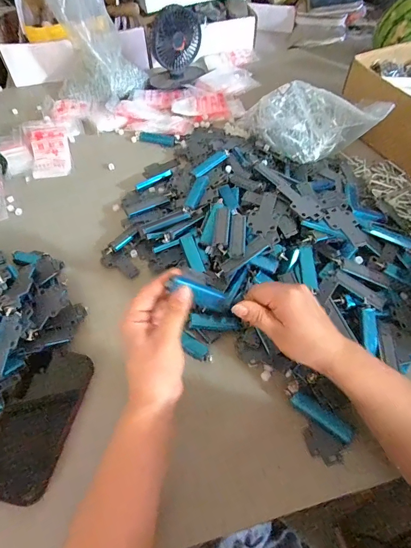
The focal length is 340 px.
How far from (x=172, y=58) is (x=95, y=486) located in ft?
2.774

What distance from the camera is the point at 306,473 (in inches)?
14.92

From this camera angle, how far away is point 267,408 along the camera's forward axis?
41.3 centimetres

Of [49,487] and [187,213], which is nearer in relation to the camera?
[49,487]

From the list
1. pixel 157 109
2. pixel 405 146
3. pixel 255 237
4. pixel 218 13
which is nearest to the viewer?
pixel 255 237

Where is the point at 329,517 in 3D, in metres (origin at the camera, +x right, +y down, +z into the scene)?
(0.325, 0.640, 0.904)

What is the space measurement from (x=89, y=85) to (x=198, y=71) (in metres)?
0.261

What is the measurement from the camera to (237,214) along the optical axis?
1.665ft

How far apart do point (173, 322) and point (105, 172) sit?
454 mm

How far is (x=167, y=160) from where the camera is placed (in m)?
0.691

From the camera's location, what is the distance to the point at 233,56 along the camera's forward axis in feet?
2.969

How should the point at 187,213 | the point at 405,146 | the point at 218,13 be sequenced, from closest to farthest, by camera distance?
1. the point at 187,213
2. the point at 405,146
3. the point at 218,13

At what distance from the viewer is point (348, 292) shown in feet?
1.506

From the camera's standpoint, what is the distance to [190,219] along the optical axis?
0.524 meters

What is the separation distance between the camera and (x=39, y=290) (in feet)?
1.507

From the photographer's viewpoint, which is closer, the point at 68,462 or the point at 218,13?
the point at 68,462

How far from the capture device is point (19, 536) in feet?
1.135

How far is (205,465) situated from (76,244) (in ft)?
1.257

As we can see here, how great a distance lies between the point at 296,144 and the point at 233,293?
345 mm

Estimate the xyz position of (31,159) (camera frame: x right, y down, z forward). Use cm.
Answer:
(-34.7, -22.8, 68.5)

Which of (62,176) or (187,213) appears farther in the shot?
(62,176)

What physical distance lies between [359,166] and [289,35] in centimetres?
67.5

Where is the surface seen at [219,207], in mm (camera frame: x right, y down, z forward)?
(21, -103, 529)
